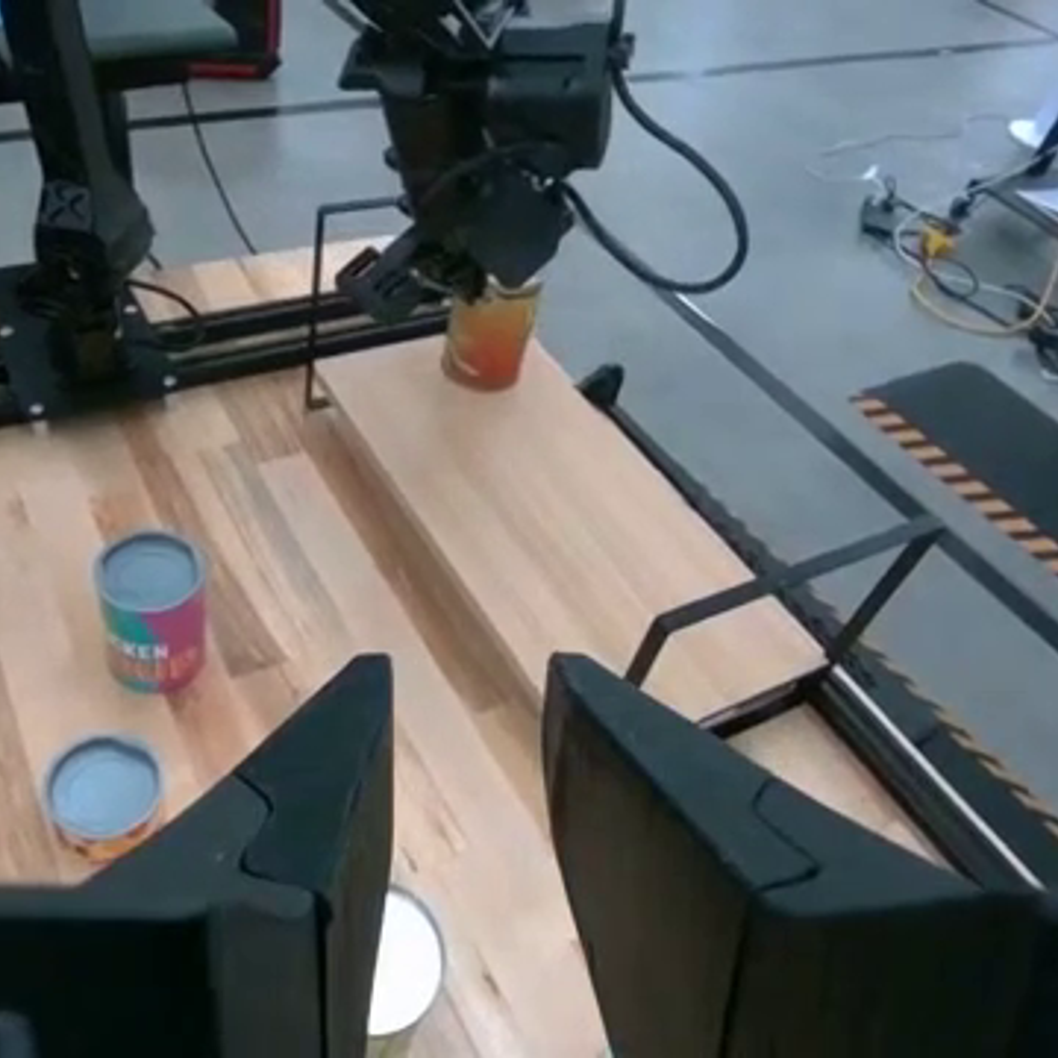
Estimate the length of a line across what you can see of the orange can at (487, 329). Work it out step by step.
Physical size: about 6.4 cm
Edge pixels: (452, 322), (529, 339)
Size in the image = sqrt((529 - 452)^2 + (339 - 322)^2) = 79 px
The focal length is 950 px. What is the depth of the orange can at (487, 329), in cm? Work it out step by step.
Distance from the camera = focal length * physical size / size in the image = 950 * 6.4 / 79 = 77.0 cm
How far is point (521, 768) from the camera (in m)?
0.602
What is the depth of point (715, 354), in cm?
253.4
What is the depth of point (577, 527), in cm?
69.0
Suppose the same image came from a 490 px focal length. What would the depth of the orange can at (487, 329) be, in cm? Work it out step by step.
Distance from the camera = focal length * physical size / size in the image = 490 * 6.4 / 79 = 39.7 cm
